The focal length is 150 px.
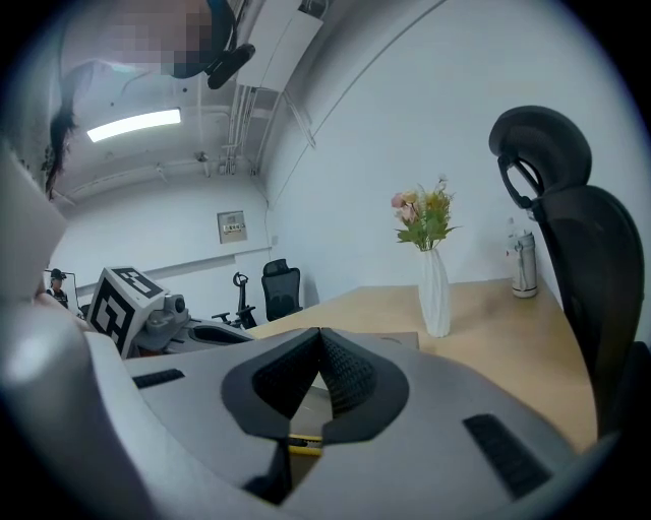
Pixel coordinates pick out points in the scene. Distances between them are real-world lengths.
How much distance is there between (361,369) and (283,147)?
7.628 feet

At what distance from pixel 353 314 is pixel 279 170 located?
2156 millimetres

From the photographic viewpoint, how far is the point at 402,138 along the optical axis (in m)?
0.63

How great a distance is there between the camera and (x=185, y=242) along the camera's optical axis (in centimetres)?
199.0

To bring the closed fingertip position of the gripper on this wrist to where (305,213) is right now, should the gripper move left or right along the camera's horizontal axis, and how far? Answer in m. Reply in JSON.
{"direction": "left", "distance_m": 0.183}

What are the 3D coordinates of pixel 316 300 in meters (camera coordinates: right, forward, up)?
(-0.078, 1.776, -0.543)

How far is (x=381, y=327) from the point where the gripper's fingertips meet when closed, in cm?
42.4

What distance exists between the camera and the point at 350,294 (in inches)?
38.96

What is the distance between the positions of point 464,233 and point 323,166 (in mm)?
1131

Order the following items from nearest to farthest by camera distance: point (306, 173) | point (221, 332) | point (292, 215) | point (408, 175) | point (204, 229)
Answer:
point (221, 332), point (408, 175), point (306, 173), point (292, 215), point (204, 229)

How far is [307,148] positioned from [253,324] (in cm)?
192.1

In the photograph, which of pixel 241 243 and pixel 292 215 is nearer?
pixel 292 215

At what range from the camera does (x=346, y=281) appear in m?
1.27

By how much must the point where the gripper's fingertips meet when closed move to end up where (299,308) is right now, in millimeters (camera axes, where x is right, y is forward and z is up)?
(-231, 1367, -485)

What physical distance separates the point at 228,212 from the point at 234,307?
1.65 metres

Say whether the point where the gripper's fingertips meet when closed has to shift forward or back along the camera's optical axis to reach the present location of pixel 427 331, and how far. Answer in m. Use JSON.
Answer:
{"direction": "forward", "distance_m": 0.210}

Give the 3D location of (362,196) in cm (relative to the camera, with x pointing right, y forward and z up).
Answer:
(25.7, 95.3, 38.1)

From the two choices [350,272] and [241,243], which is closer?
[350,272]

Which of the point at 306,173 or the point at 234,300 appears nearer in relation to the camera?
the point at 306,173

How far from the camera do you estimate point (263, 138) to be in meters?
1.94

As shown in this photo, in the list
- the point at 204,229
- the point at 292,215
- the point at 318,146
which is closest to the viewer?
the point at 318,146

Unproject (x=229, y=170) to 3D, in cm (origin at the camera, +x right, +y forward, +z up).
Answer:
(-174.2, 237.4, 156.9)

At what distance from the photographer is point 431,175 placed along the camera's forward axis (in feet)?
1.89

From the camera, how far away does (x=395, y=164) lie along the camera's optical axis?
0.71 m

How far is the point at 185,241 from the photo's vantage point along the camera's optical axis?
199.1 cm

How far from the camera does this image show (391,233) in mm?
841

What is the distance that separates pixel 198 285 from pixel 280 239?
1.58 m
